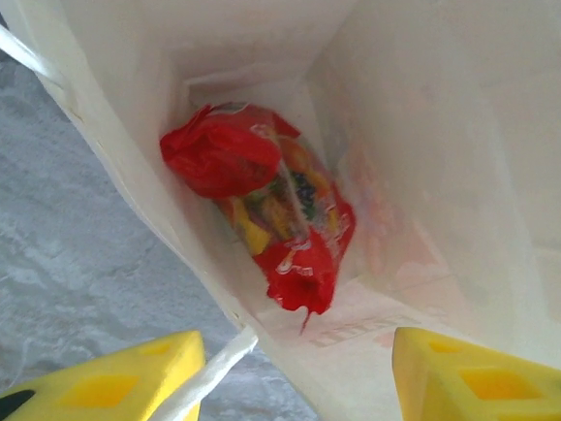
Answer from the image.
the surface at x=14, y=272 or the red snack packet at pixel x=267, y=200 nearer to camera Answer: The red snack packet at pixel x=267, y=200.
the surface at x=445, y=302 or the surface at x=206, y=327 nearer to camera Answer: The surface at x=445, y=302.
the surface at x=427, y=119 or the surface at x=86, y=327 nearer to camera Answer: The surface at x=427, y=119.
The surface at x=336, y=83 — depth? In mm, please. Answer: Approximately 299 millimeters.
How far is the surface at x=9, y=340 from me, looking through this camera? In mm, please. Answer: Approximately 311 millimeters.
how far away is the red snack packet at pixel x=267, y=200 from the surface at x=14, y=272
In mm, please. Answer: Approximately 220 millimeters.
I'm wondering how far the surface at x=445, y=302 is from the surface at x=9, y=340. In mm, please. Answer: Approximately 335 millimeters.
